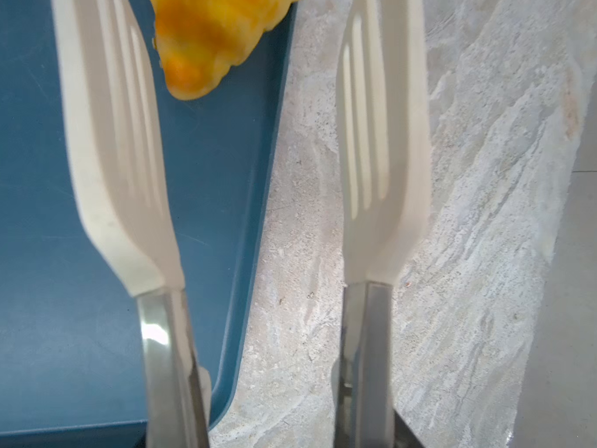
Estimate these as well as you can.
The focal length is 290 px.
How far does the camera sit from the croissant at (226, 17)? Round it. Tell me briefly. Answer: About 5 inches.
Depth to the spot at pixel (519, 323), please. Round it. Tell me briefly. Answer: It's 12 inches away.
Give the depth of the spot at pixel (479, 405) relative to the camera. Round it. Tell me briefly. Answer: It's 12 inches away.
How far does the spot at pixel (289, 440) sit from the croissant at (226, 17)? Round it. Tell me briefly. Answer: Just about 10 inches.
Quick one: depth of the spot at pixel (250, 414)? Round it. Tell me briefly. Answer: That's 8 inches.
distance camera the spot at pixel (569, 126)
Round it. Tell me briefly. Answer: Approximately 12 inches.
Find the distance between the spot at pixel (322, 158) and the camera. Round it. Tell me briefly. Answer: Somewhere near 8 inches.
